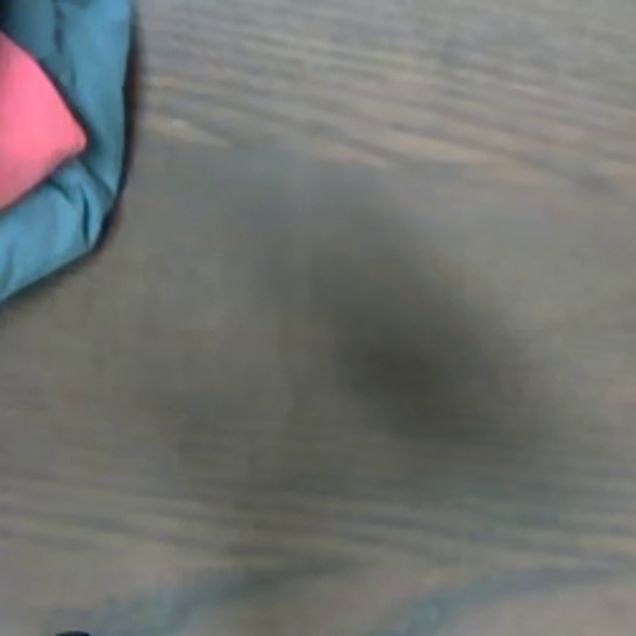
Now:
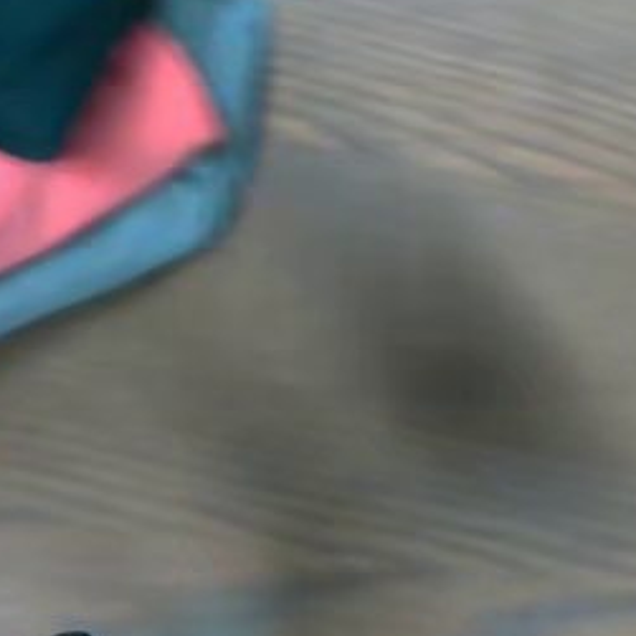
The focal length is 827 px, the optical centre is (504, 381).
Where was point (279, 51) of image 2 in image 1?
[152, 50]
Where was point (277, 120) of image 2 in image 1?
[152, 120]
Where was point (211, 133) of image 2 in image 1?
[77, 137]
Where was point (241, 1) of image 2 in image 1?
[103, 0]
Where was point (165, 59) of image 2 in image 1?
[20, 64]
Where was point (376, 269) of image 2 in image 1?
[268, 266]
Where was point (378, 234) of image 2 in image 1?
[268, 230]
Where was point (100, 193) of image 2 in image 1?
out of view
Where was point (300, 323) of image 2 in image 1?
[192, 326]
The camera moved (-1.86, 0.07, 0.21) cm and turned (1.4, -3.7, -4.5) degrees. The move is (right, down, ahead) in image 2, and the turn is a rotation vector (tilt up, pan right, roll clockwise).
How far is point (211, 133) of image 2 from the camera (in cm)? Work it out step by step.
In image 1: (77, 137)
Lens distortion: small
With the camera's turn undone = (77, 137) rotated by (-1.4, 3.7, 4.5) degrees = (164, 136)
Parallax in x = 164 - 211 = -47 px
Pixels from centre = 164 - 504 = -340 px
Depth = (focal length * move right - pixels from centre * move ahead) / parallax = (827 * (-1.86) - (-340) * 0.21) / (-47) = (-1538.22 - (-71.4)) / (-47) = -1466.82 / (-47) = 31.2 cm
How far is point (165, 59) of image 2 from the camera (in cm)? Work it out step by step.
In image 1: (20, 64)
Lens distortion: too large to triangulate
Depth ≈ 28.4 cm
